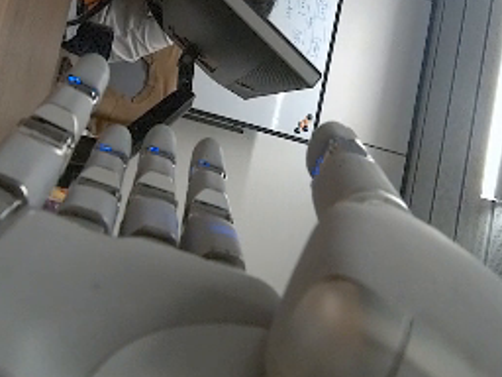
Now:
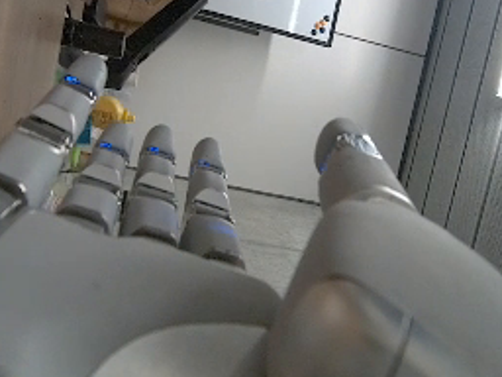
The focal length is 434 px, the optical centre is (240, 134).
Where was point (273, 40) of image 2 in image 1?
[258, 138]
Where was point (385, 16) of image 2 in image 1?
[365, 116]
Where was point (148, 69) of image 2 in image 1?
hidden
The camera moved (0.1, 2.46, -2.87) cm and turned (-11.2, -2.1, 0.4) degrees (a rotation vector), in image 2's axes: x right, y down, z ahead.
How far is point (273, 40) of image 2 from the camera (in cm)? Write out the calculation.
In image 1: (258, 138)
Lens distortion: small, but non-square pixels can throw off triangulation
Depth ~ 224.8 cm
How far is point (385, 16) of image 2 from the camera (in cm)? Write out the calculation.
In image 1: (365, 116)
Lens distortion: small, but non-square pixels can throw off triangulation
Depth ~ 230.8 cm
